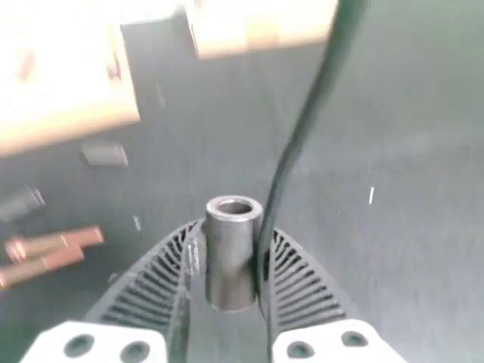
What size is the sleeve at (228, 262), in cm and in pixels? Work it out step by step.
Real size ≈ 4.2 cm
Edge pixels: (224, 310), (235, 195)
Size in the image = √((235 - 224)² + (310 - 195)²) = 116 px
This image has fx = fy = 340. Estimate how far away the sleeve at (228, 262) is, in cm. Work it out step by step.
Depth = focal length · real size / size in the image = 340 · 4.2 / 116 = 12.3 cm
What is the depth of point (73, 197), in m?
0.334
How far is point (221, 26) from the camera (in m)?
0.394
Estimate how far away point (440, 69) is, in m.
0.366
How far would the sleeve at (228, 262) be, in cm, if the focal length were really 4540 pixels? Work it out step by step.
Depth = focal length · real size / size in the image = 4540 · 4.2 / 116 = 164.4 cm
